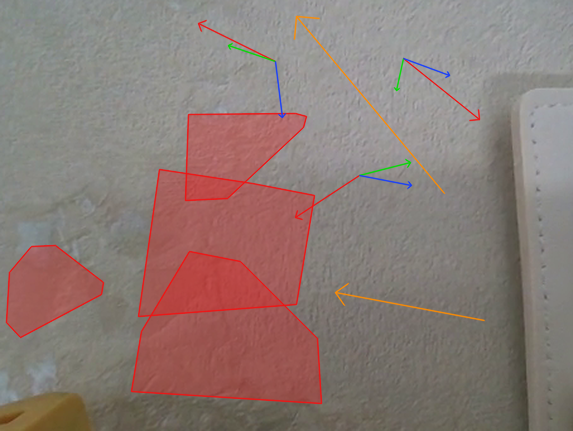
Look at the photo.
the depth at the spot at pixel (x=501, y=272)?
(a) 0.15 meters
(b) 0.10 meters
(b) 0.10 meters
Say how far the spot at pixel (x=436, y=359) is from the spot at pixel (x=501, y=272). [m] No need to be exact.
0.02 meters
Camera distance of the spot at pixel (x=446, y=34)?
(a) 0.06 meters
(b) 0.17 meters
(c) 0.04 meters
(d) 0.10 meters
(d) 0.10 meters
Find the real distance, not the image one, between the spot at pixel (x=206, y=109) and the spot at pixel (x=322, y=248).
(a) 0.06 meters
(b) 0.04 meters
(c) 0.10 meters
(b) 0.04 meters
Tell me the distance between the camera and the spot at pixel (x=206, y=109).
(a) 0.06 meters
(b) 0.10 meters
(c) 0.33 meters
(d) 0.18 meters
(b) 0.10 meters
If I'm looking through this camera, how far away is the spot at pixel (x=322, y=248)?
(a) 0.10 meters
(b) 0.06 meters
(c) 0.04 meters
(a) 0.10 meters
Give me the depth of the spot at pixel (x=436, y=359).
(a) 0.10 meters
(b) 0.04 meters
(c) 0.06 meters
(a) 0.10 meters
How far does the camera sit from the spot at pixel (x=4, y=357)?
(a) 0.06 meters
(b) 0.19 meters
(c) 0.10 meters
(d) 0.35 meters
(c) 0.10 meters
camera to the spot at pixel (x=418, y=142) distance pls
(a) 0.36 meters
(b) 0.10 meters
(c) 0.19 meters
(b) 0.10 meters
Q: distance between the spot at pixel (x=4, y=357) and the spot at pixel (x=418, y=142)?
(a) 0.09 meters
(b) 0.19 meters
(a) 0.09 meters
